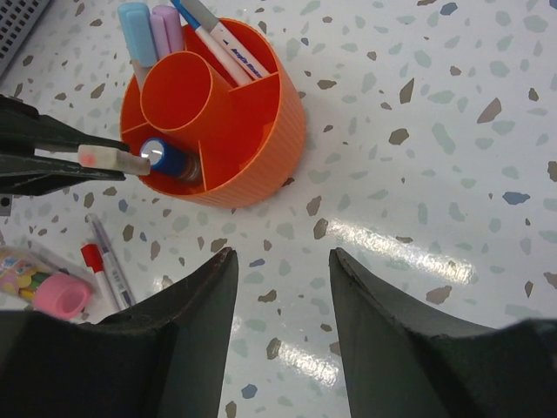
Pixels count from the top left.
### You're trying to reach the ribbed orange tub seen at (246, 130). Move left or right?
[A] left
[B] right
A

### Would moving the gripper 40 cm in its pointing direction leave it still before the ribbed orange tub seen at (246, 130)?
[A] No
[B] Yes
A

